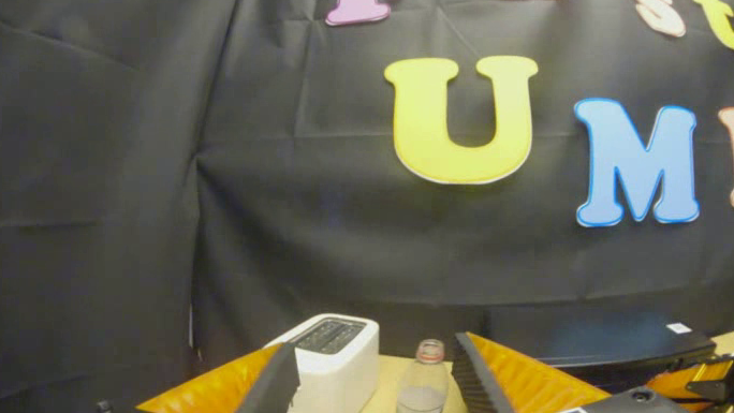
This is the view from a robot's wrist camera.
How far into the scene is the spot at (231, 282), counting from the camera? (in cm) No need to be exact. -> 84 centimetres.
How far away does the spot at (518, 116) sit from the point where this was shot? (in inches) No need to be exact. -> 27 inches.
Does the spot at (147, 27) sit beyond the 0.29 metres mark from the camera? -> Yes.
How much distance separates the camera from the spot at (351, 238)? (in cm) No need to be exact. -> 77 centimetres.
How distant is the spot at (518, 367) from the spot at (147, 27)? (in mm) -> 1002 millimetres.
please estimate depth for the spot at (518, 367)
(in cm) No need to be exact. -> 11 centimetres.
